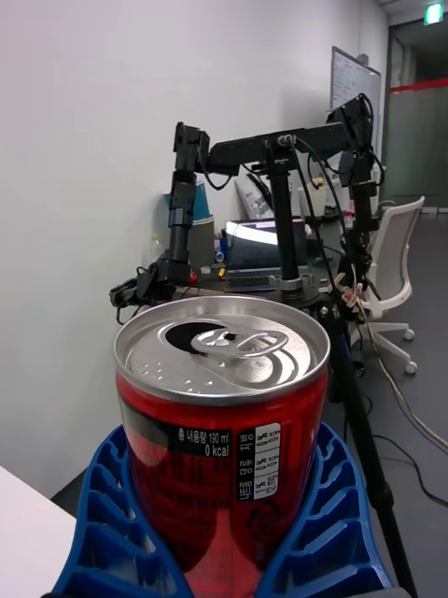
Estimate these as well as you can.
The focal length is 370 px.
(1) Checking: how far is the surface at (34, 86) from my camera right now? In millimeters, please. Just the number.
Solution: 1184
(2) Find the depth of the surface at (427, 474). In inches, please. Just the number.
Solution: 56.6
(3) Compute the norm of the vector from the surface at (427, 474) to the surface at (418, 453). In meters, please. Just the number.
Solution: 0.110
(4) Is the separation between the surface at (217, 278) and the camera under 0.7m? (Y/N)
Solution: N
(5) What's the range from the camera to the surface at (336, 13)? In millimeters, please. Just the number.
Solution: 3452
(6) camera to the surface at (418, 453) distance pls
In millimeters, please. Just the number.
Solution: 1539
